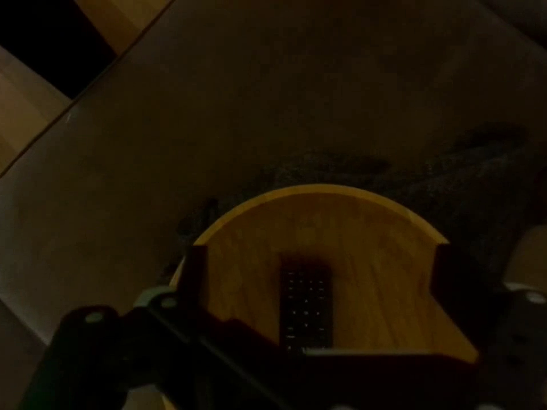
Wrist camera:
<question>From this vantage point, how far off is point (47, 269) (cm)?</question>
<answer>56.5</answer>
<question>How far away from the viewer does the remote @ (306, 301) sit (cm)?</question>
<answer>44.0</answer>
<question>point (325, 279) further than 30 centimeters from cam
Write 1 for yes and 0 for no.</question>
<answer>1</answer>
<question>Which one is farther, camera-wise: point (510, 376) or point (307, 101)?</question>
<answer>point (307, 101)</answer>
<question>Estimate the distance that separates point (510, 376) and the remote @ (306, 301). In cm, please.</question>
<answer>36.5</answer>
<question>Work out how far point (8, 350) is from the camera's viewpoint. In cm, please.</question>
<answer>56.8</answer>
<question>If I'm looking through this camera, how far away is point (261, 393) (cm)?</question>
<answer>7.7</answer>
